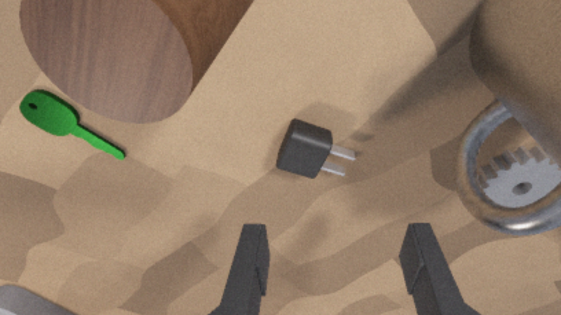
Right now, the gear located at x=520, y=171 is 118 mm from the gripper tips.
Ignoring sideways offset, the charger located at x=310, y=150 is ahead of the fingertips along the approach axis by 42 mm.
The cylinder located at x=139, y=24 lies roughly 108 mm from the fingertips.
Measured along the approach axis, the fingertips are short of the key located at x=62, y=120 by 59 mm.
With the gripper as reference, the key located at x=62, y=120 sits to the left.
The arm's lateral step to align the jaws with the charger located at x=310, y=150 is 11 mm left.
